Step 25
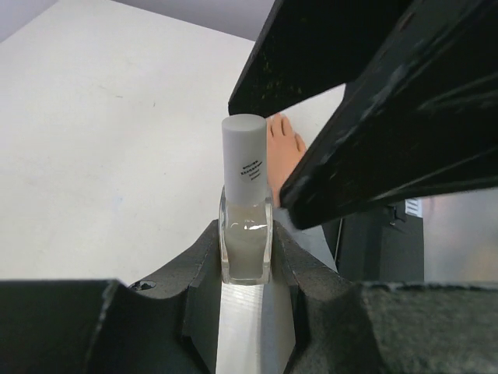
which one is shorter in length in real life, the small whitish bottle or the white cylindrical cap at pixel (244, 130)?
The white cylindrical cap.

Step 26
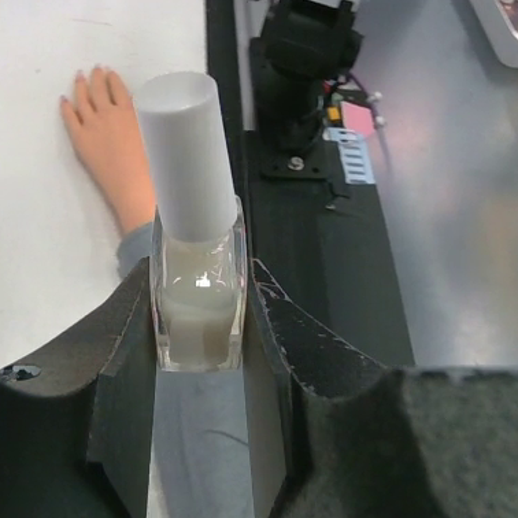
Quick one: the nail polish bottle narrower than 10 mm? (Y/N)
N.

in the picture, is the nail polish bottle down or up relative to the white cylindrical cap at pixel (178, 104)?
Down.

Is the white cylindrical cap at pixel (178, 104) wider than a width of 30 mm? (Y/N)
N.

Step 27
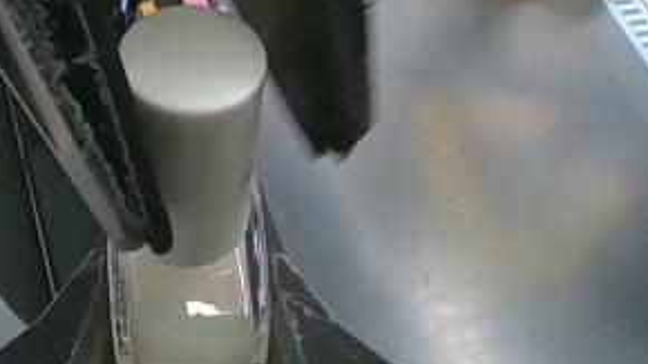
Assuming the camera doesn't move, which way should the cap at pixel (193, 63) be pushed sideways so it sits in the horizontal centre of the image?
Right.

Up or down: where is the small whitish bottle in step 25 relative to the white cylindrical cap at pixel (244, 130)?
Down.

